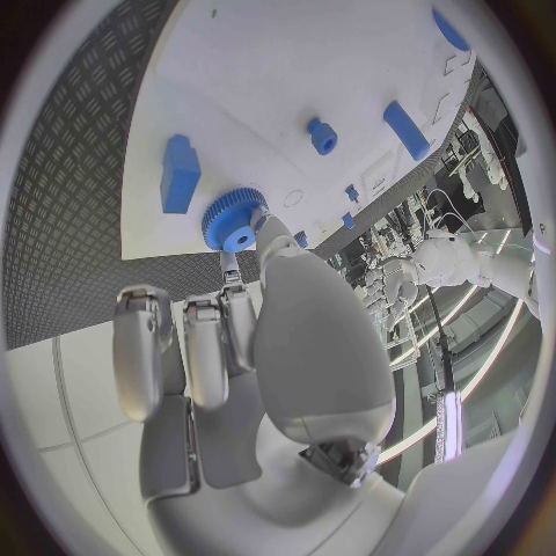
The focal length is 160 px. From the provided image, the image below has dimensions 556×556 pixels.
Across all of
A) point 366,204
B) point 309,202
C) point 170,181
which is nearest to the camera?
point 170,181

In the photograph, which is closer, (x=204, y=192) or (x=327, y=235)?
(x=204, y=192)

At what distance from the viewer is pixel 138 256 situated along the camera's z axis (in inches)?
4.22

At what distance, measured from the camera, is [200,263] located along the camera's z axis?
187 mm

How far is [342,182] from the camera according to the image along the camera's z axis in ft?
0.57

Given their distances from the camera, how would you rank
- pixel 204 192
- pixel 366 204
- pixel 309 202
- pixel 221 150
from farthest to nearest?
pixel 366 204, pixel 309 202, pixel 204 192, pixel 221 150

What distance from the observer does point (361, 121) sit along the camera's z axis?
0.08 meters

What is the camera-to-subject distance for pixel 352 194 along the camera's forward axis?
19.0cm

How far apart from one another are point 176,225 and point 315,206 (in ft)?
0.55

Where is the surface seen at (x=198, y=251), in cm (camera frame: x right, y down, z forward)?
(-8.0, -2.3, 15.6)

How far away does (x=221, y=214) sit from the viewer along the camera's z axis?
10.8 centimetres

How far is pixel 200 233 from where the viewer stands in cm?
13.2

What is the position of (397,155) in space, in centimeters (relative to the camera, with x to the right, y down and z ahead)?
(18.4, -14.5, 16.0)

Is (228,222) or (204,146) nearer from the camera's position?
(204,146)

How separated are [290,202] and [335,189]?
0.236 ft

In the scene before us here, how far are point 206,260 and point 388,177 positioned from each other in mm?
311

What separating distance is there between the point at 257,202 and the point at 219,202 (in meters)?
0.03

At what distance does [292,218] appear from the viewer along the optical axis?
7.75 inches

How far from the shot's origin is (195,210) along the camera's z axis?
10.4 centimetres

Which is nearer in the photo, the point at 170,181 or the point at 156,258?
the point at 170,181

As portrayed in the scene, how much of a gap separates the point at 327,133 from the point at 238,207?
0.244ft

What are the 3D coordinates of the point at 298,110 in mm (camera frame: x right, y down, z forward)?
(13, -70, 63)

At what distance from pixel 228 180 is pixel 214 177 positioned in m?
0.01
